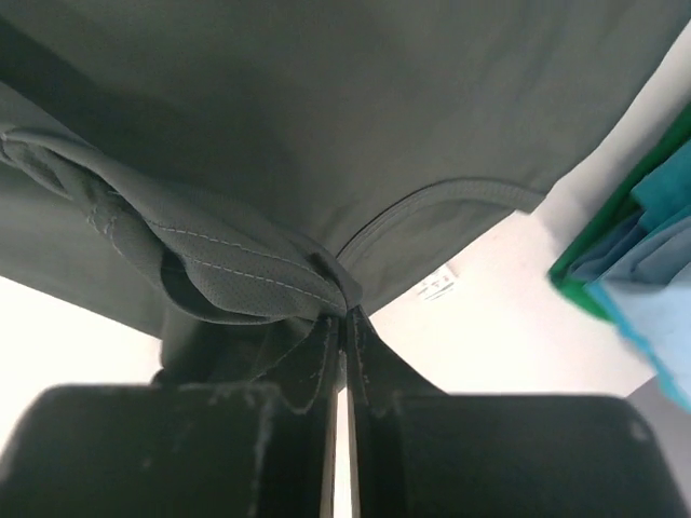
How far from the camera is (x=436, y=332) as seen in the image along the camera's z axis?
279 millimetres

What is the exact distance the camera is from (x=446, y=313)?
272 mm

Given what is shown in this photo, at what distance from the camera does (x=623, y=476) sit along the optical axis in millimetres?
30

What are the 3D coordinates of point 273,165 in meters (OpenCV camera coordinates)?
(-0.033, -0.045, 0.190)

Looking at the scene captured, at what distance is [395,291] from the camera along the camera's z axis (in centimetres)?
24.9

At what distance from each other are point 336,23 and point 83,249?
152 millimetres

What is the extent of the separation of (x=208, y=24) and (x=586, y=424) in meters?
0.174

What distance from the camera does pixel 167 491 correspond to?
0.029m

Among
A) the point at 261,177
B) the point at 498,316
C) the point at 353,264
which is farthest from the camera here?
the point at 498,316

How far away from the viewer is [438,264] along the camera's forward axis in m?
0.246

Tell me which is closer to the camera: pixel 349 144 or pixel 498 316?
pixel 349 144

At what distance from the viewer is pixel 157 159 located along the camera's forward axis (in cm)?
17.7

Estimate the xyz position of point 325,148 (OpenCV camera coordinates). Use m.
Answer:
(-0.009, -0.053, 0.192)

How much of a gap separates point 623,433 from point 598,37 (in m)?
0.227

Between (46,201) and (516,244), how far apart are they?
24.6cm

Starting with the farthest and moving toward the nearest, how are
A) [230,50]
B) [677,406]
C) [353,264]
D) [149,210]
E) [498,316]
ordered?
1. [677,406]
2. [498,316]
3. [353,264]
4. [230,50]
5. [149,210]

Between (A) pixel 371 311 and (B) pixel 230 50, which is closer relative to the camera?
(B) pixel 230 50

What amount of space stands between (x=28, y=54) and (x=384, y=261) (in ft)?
0.579

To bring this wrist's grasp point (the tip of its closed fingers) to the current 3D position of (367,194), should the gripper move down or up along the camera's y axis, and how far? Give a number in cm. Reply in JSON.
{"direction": "up", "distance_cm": 5.3}

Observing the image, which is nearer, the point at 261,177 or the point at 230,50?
the point at 230,50

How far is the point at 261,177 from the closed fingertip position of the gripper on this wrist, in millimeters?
81

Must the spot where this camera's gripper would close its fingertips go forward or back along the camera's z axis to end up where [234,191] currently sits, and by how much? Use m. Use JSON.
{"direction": "forward", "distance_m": 0.043}

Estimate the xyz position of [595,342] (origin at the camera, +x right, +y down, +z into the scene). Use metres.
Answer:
(0.204, 0.063, 0.340)

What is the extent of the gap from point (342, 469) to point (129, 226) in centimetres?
30.4

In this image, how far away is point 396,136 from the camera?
19.7cm

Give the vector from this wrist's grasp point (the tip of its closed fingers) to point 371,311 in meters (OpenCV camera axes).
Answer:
(0.017, 0.010, 0.102)

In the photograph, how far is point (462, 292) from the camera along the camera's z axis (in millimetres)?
266
